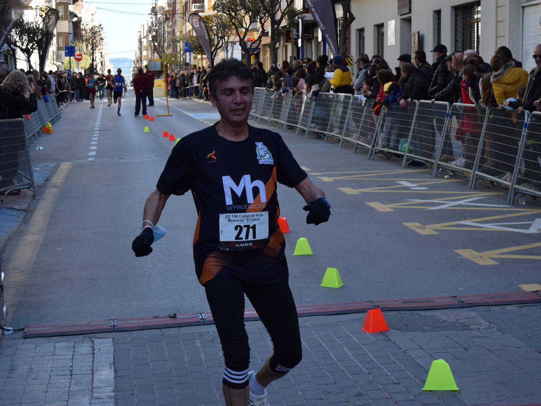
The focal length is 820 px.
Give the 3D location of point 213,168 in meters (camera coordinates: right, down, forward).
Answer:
(-0.26, -0.16, 3.72)

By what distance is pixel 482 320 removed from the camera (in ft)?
18.6

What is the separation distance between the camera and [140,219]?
32.4 ft

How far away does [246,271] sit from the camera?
372 cm

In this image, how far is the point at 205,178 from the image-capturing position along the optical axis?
3747mm

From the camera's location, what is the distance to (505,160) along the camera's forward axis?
36.3 feet

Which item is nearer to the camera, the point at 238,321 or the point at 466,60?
the point at 238,321

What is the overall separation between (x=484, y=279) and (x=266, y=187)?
3583 mm

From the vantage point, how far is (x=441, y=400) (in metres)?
4.29

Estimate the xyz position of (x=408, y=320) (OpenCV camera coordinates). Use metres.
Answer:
(0.96, 0.81, 5.72)

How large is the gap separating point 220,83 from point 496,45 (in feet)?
61.2

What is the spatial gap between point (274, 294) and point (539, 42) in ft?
55.7

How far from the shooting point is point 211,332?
5497mm

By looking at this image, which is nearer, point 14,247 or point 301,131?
point 14,247

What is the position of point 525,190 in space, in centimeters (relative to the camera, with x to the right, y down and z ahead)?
(321, -16, 1039)

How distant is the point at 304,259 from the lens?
25.3 feet

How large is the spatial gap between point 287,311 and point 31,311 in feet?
9.91

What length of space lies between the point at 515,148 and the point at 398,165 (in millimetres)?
4118

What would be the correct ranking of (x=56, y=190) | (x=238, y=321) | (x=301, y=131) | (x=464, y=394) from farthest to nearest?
(x=301, y=131), (x=56, y=190), (x=464, y=394), (x=238, y=321)

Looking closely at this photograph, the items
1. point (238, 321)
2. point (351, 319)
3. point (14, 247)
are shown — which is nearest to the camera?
point (238, 321)

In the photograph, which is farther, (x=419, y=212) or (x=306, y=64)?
(x=306, y=64)

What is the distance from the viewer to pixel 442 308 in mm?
5981

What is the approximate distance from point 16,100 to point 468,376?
8.68 meters
